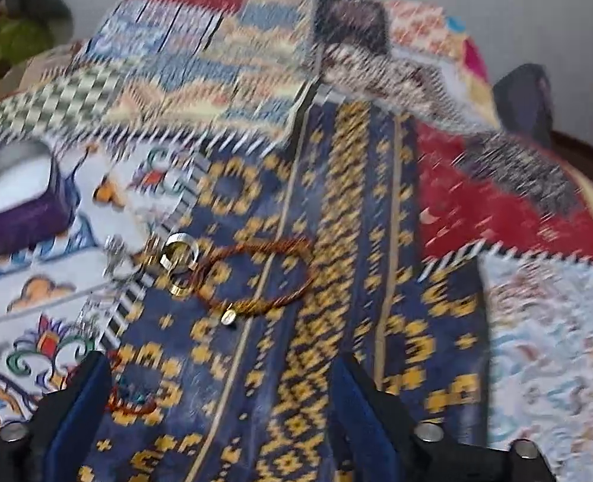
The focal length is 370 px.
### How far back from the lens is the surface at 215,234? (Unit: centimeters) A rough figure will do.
Close to 22 cm.

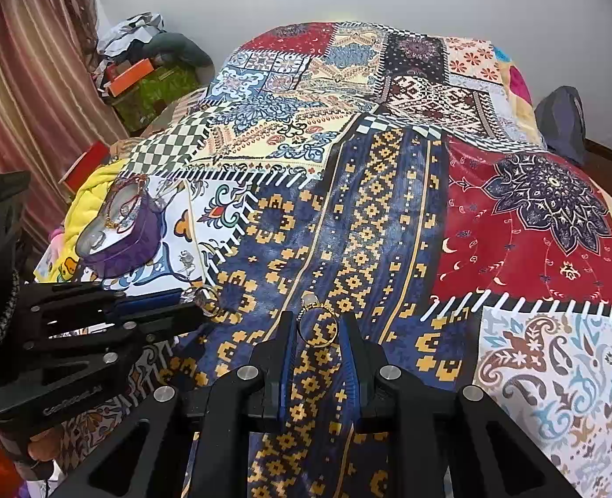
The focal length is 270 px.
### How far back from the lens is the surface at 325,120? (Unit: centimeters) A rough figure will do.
Close to 25 cm.

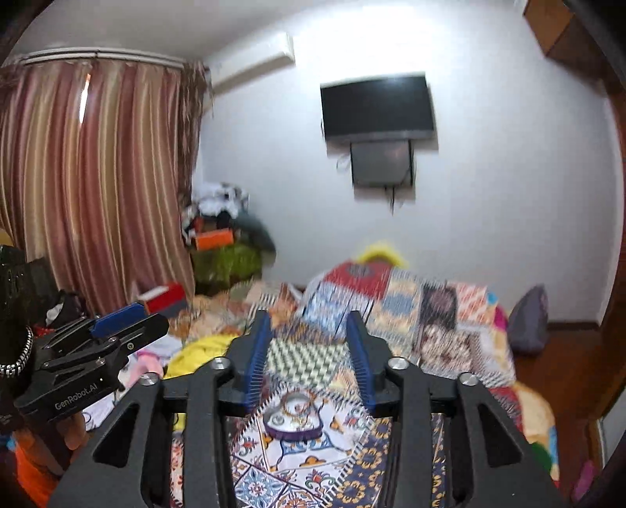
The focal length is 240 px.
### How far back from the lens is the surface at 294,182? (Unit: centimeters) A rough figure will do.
Close to 176 cm.

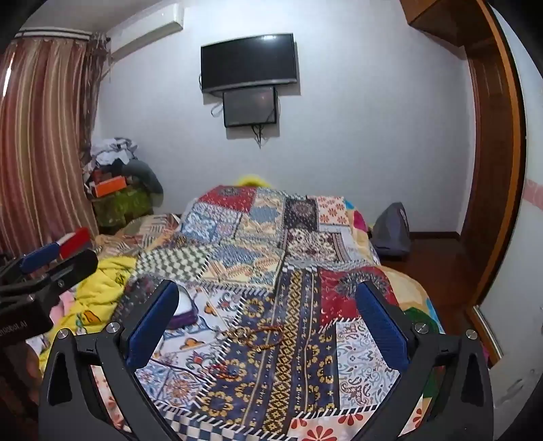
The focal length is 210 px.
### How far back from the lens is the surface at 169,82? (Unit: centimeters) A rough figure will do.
Close to 138 cm.

